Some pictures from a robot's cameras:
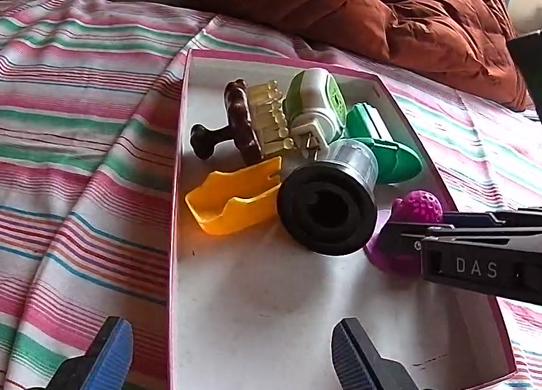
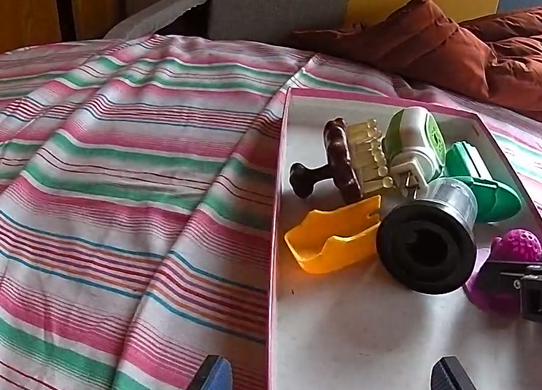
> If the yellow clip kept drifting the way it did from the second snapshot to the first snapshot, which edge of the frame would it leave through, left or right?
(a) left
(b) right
a
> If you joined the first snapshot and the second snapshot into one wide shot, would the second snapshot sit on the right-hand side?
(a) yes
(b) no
b
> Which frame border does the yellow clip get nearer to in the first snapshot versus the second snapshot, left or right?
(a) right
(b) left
b
